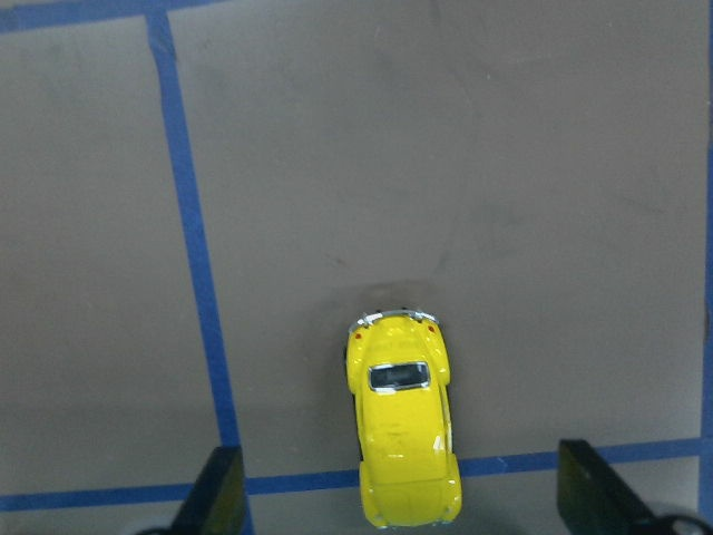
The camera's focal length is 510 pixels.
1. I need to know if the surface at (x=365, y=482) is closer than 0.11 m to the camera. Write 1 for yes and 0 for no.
0
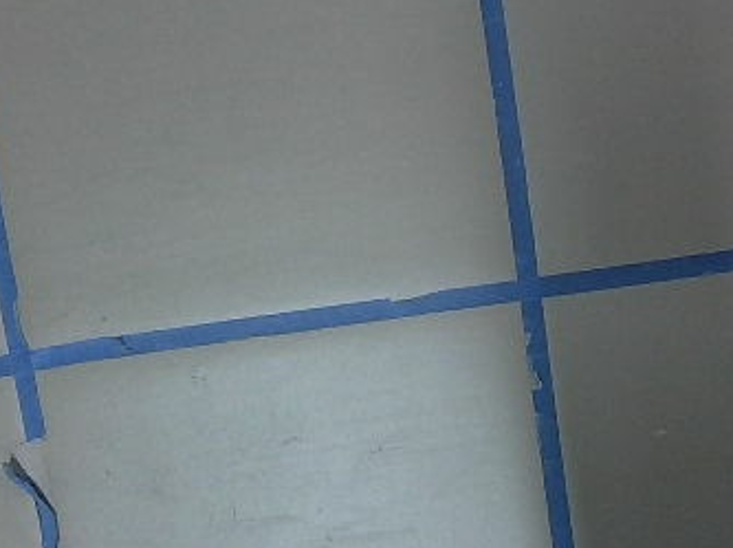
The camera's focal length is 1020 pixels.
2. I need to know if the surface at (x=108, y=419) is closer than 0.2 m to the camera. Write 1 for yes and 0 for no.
0
